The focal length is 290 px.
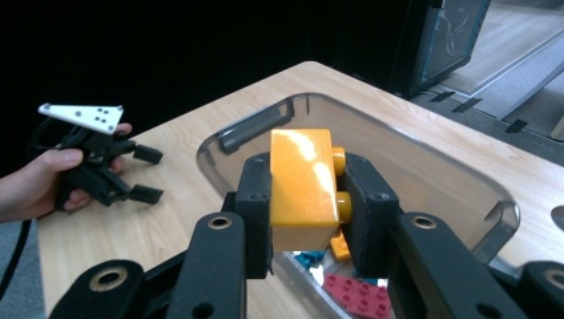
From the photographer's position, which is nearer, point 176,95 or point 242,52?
point 176,95

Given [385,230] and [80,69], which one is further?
[80,69]

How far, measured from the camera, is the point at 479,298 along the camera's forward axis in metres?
0.048

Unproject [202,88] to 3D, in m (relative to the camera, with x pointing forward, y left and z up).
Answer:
(1.146, 0.310, 0.282)

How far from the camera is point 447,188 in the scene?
0.247 metres

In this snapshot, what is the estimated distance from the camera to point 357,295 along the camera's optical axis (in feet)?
0.892

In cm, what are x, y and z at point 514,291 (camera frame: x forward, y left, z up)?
(6.0, -4.9, -2.8)

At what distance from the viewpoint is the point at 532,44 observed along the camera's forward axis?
6.547 feet

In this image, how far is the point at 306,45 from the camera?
1448 millimetres

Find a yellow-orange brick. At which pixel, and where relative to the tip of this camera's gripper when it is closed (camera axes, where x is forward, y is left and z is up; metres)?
(302, 185), offset (-0.021, 0.002, -0.002)

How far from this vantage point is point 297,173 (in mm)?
94

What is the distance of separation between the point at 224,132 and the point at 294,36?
3.966 feet

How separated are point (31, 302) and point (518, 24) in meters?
3.370

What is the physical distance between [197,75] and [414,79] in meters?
1.091

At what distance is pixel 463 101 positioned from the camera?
5.193ft

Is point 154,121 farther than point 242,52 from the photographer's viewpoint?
No

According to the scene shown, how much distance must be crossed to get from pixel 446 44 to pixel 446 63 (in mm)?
124

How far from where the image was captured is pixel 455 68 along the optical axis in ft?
5.585
